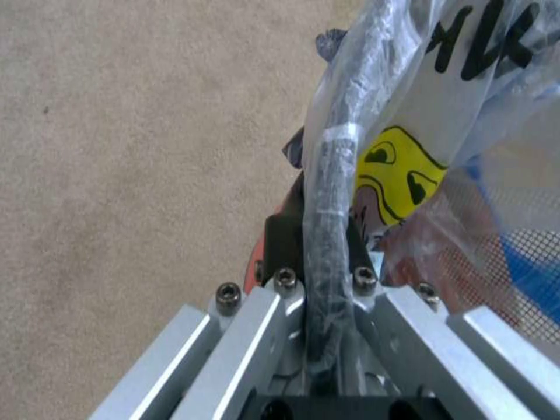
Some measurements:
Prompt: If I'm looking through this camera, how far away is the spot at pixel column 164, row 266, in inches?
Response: 16.5 inches

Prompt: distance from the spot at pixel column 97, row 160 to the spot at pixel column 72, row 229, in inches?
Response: 3.5 inches

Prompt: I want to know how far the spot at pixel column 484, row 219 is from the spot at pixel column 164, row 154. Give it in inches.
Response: 17.3 inches

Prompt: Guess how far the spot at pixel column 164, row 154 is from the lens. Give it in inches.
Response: 18.6 inches

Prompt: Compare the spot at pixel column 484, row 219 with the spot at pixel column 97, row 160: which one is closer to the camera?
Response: the spot at pixel column 484, row 219

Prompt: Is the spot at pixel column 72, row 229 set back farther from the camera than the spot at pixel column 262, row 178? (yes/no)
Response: no

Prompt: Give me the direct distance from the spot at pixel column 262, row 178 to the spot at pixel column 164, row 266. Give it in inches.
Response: 7.7 inches

